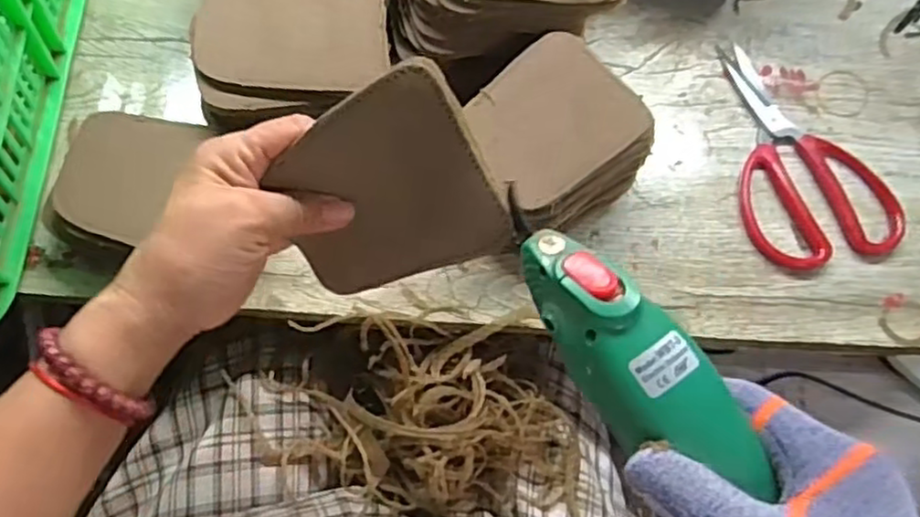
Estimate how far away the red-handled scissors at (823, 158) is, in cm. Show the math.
Edges: (718, 56), (905, 231)
Real size across the line of sight ≈ 19.3 cm
Size in the image = sqrt((905 - 718)^2 + (231 - 56)^2) = 256 px
Focal length ≈ 680 px
Depth = focal length * real size / size in the image = 680 * 19.3 / 256 = 51.3 cm
